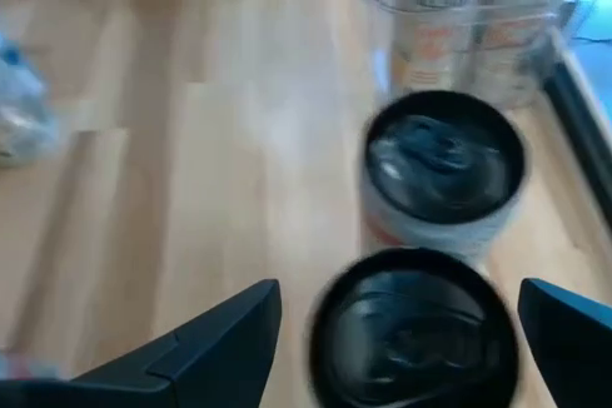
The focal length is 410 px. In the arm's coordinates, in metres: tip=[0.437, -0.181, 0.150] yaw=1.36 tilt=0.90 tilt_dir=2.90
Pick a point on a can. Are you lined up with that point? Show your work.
Can: pixel (443, 175)
Spot straight below the gripper: (407, 296)
Gap right in the picture ≈ 0.014 m
Gap up in the picture ≈ 0.042 m
Picture right, in the arm's axes = (cos(yaw), sin(yaw)) = (cos(1.36), sin(1.36)) = (0.209, 0.978)
Picture up, in the arm's axes = (-sin(yaw), cos(yaw)) = (-0.978, 0.209)
Move = gap right × picture right + gap up × picture up = 0.014 × (0.209, 0.978) + 0.042 × (-0.978, 0.209) = (-0.038, 0.022) m
Target = tip + move = (0.437, -0.181) + (-0.038, 0.022) = (0.399, -0.159) m
Distance to move = √((-0.038)² + 0.022²) = 0.044 m
Lined up (within 0.02 m)? 0.044 ≥ 0.02, so no
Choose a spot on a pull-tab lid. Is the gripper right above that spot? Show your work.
Pull-tab lid: pixel (413, 351)
Spot straight below the gripper: (407, 296)
Gap right in the picture ≈ 0.001 m
Gap up in the picture ≈ -0.014 m
Picture right, in the arm's axes = (cos(yaw), sin(yaw)) = (cos(1.36), sin(1.36)) = (0.209, 0.978)
Picture up, in the arm's axes = (-sin(yaw), cos(yaw)) = (-0.978, 0.209)
Move = gap right × picture right + gap up × picture up = 0.001 × (0.209, 0.978) + (-0.014) × (-0.978, 0.209) = (0.014, -0.002) m
Target = tip + move = (0.437, -0.181) + (0.014, -0.002) = (0.451, -0.183) m
Distance to move = √(0.014² + (-0.002)²) = 0.014 m
Lined up (within 0.02 m)? 0.014 < 0.02, so yes
